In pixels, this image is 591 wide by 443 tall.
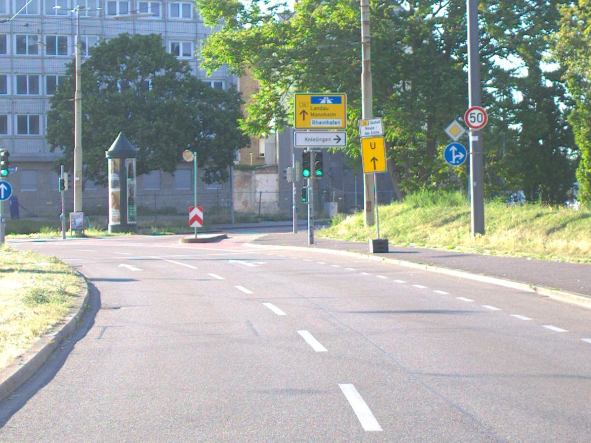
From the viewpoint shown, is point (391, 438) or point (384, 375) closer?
point (391, 438)

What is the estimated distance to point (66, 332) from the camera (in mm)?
20160

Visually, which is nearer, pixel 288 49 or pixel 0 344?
pixel 0 344

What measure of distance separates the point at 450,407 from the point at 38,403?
3.24m

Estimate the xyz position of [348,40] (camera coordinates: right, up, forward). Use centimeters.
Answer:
(227, 771, 7553)

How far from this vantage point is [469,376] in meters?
15.6

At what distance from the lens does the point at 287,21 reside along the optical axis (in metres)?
77.2

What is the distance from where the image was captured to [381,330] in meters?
20.9

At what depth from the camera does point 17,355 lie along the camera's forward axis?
54.4 ft

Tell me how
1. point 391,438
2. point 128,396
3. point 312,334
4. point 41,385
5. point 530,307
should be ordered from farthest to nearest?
point 530,307, point 312,334, point 41,385, point 128,396, point 391,438

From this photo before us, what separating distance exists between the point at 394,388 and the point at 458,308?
35.4 ft

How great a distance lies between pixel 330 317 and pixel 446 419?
1113 centimetres

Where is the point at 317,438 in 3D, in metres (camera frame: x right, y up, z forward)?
(0.14, -1.40, 11.49)

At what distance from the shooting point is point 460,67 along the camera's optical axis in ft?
249

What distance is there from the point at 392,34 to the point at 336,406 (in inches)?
2469

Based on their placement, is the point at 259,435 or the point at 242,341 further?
the point at 242,341

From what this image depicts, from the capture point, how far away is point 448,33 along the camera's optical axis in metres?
76.6

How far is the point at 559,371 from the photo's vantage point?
1588cm

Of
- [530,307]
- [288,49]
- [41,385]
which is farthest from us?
[288,49]

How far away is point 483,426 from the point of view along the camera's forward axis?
1199 centimetres

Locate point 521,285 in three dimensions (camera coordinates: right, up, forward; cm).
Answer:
(381, -107, 2974)

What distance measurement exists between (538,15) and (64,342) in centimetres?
5991

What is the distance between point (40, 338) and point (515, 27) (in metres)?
58.7
